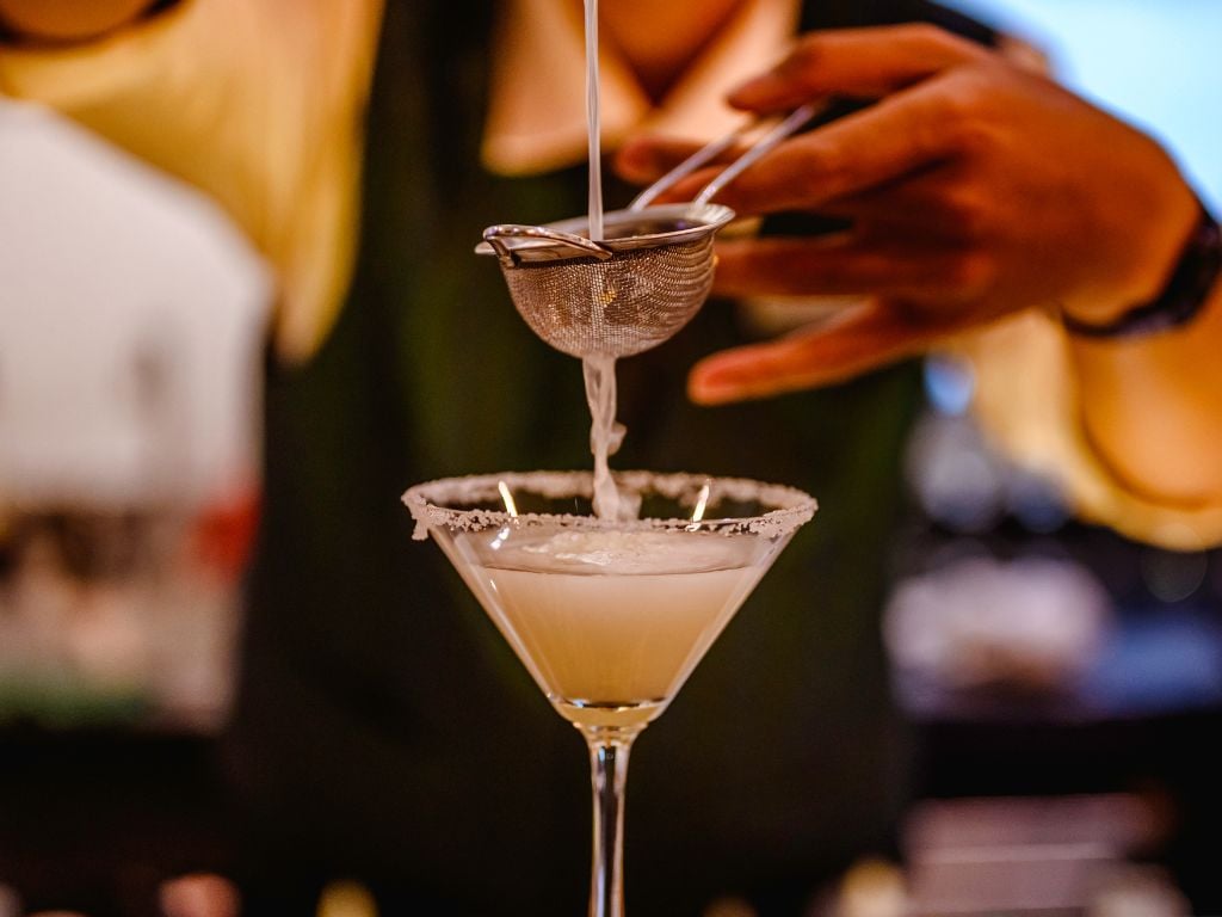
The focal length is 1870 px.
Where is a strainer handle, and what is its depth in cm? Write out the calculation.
Position in the image: (718, 149)
Edge pixels: (628, 208), (816, 110)
Span in pixels = √((816 − 628)² + (208 − 110)²) = 212 px
True span ≈ 5.7 cm
Depth = focal length × true span / span in pixels = 1870 × 5.7 / 212 = 50.3 cm
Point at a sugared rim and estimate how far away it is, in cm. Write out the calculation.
Position in the image: (579, 481)
Edge pixels: (403, 500), (818, 504)
Span in pixels = √((818 − 403)² + (504 − 500)²) = 415 px
True span ≈ 11.2 cm
Depth = focal length × true span / span in pixels = 1870 × 11.2 / 415 = 50.5 cm
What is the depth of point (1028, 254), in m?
0.533
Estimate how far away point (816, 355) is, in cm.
56.1
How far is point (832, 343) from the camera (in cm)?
56.0
